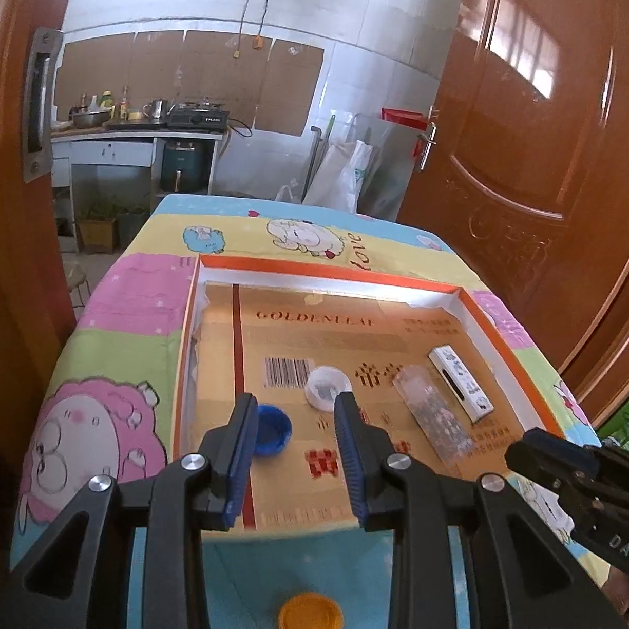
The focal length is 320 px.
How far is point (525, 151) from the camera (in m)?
0.545
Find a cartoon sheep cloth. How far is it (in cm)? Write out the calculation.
Position in the image: (297, 235)
Edge pixels: (267, 227), (343, 246)
Apparent size = sqrt((343 - 267)**2 + (246 - 227)**2) = 78 px
Actual size ~ 11.0 cm
Depth = focal length * actual size / apparent size = 320 * 11.0 / 78 = 45.1 cm
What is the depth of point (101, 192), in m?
1.545
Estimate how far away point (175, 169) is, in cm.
147.8
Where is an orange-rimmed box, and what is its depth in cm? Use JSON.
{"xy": [254, 312], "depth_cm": 26.9}
